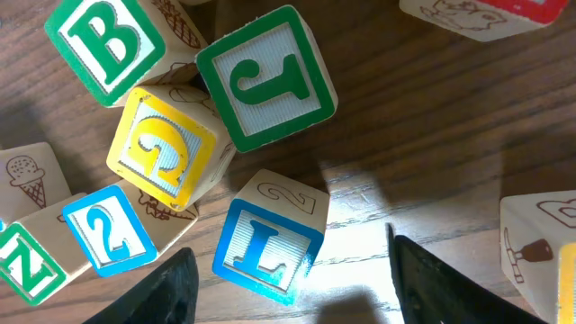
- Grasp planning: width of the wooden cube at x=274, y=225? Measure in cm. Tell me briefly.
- About 2.9 cm across.
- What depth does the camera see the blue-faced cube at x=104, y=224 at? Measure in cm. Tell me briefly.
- The depth is 10.0 cm.
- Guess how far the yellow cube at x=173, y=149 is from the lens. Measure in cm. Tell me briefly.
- Estimated at 8.8 cm.
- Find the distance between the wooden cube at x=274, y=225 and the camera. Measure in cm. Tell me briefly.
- 8.7 cm, roughly.
